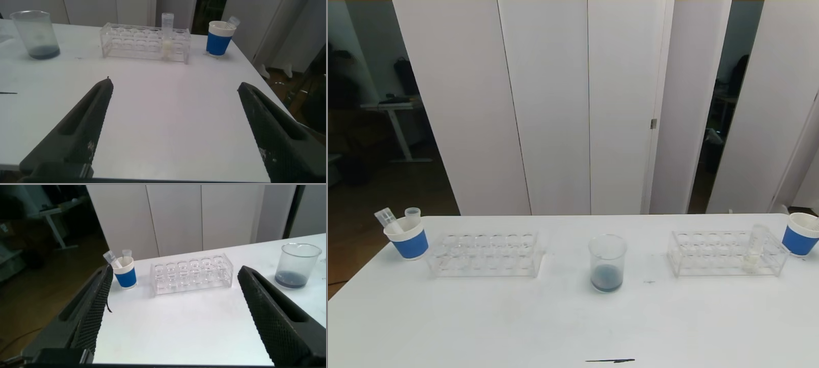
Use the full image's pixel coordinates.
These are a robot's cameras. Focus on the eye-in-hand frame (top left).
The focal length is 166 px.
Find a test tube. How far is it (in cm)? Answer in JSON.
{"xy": [167, 38], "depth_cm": 43.7}
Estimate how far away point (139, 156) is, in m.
0.240
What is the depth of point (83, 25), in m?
1.352
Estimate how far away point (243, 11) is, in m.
1.357
